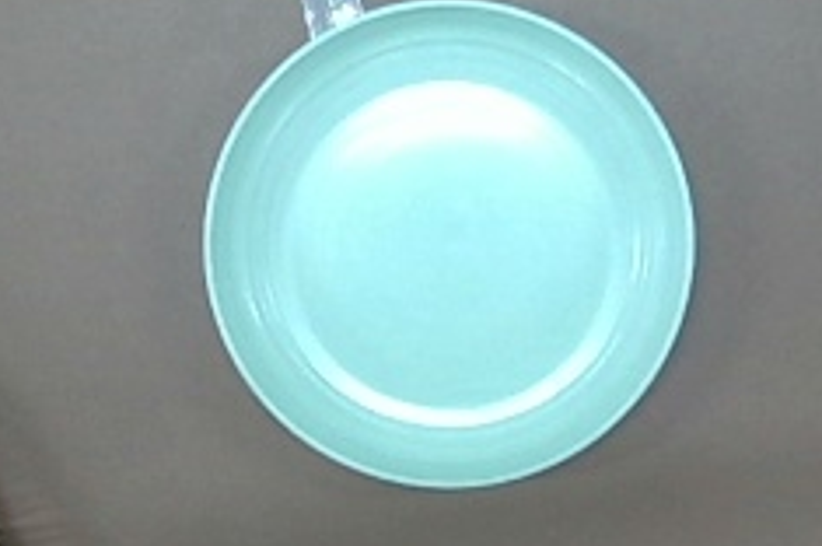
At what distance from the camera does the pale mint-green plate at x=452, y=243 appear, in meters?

~0.566 meters

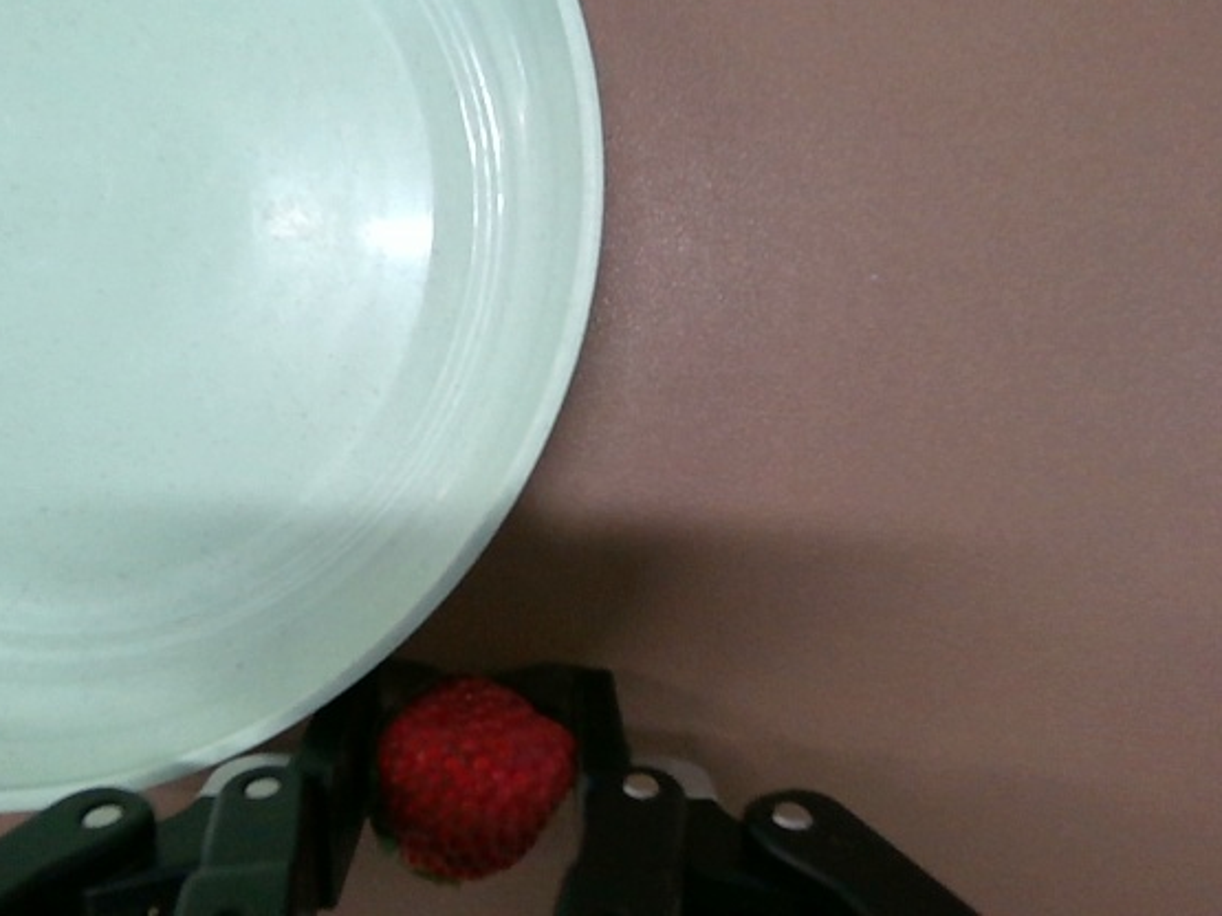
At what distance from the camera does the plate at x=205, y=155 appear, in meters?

~0.151 meters

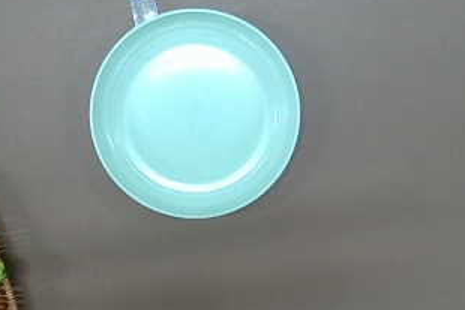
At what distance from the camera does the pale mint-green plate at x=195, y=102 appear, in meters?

~0.564 meters

